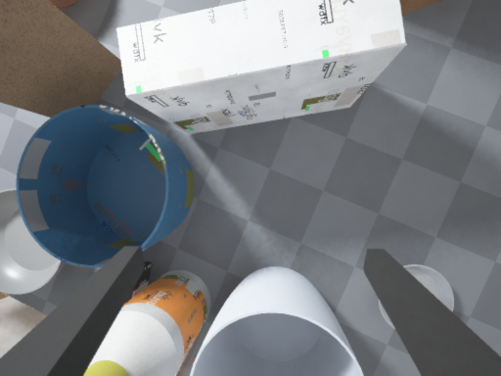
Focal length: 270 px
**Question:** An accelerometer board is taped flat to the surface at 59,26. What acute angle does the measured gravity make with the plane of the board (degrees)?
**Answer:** 0

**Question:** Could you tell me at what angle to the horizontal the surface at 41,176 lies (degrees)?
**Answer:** 88

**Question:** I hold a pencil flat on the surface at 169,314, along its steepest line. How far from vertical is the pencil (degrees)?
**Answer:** 0

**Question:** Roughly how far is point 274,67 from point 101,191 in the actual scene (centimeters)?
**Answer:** 21

